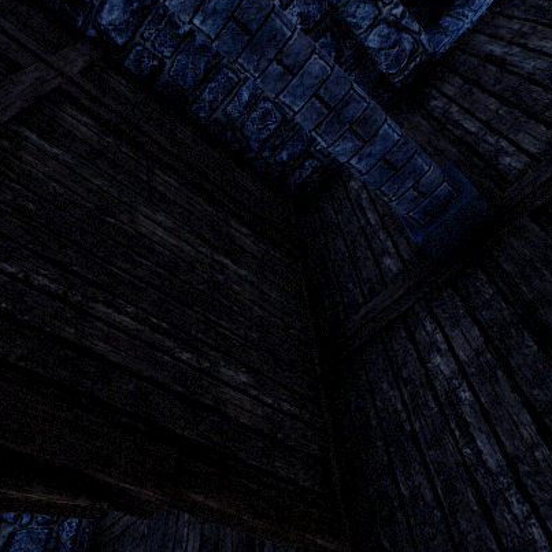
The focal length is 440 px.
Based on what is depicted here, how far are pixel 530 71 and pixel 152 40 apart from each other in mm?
3785

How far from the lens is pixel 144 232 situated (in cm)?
306

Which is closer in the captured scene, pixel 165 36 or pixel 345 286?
pixel 345 286

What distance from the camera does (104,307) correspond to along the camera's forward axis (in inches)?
92.7

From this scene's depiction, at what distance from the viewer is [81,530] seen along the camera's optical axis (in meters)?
5.56

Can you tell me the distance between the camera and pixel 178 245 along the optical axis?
10.6ft

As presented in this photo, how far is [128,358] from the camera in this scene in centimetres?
224

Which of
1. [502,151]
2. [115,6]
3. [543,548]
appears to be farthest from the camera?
[115,6]

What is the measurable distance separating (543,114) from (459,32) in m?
2.28

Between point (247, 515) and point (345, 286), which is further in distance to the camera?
point (345, 286)

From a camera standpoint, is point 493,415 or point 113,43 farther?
point 113,43

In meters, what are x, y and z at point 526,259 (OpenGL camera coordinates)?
(1.57, 0.11, -2.75)

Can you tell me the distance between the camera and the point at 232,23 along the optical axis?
2330 millimetres

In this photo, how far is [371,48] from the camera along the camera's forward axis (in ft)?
15.7

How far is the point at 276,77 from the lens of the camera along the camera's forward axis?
2503 millimetres

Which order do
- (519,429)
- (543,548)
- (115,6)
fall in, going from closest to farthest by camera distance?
(543,548)
(519,429)
(115,6)

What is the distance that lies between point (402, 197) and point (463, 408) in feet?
4.60

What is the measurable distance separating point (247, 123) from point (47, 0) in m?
2.42

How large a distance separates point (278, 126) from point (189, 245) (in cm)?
273

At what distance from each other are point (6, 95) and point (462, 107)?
387 cm

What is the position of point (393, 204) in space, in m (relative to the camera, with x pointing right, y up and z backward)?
(0.82, 0.50, -3.06)

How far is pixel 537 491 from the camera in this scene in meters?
2.09

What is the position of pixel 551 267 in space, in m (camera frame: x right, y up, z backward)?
(1.62, 0.05, -2.59)
